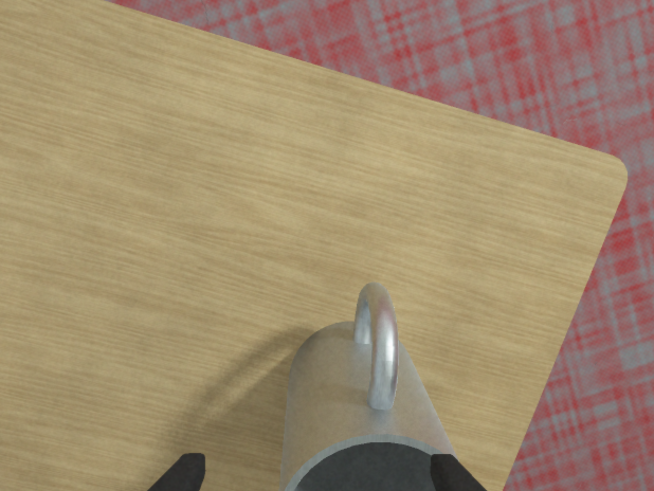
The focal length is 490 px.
Looking through the camera, the spot at (308, 102) is about 0.243 m away.
The distance between the camera and the spot at (540, 452) comes out to 0.289 m.
Measured from the camera, the farther of the mug at (358, 416) and the spot at (49, 279) is the spot at (49, 279).
The distance from the camera to the spot at (286, 454) is 0.187 m.
Straight-line distance, the spot at (540, 452) to the mug at (358, 416): 0.173 m.
From the viewpoint of this photo, the spot at (364, 160) is 0.250 m away.
The distance of the spot at (13, 423) from the spot at (286, 454) is about 0.183 m.
